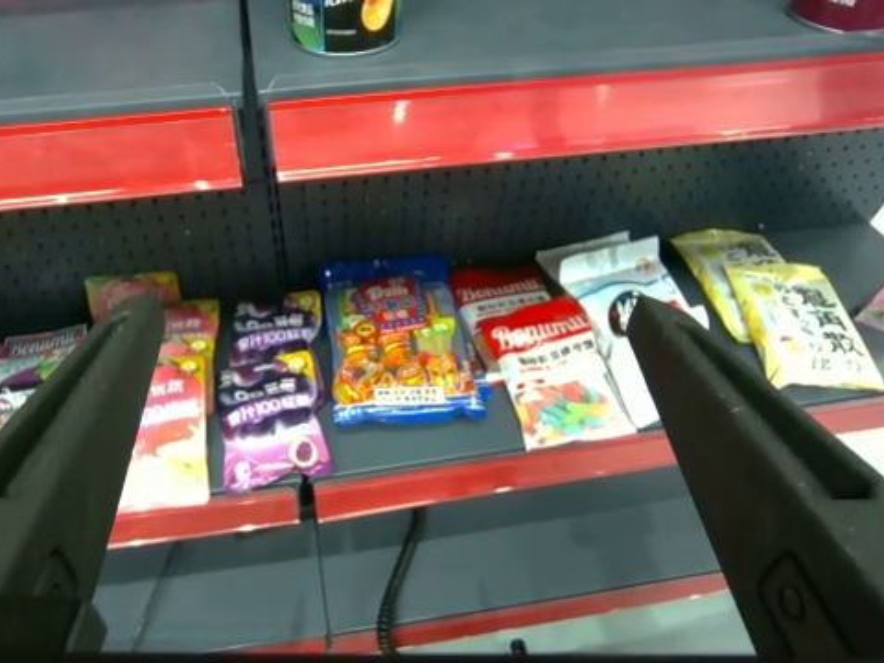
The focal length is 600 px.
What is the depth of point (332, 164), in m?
0.312
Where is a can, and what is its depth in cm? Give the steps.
Location: (332, 37)
Edges: (291, 27), (396, 27)
Size in the image = 396 - 291 = 105 px
Real size: about 6.0 cm
Distance = focal length * real size / size in the image = 600 * 6.0 / 105 = 34.3 cm
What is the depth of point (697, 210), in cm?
83.1
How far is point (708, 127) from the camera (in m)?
0.334
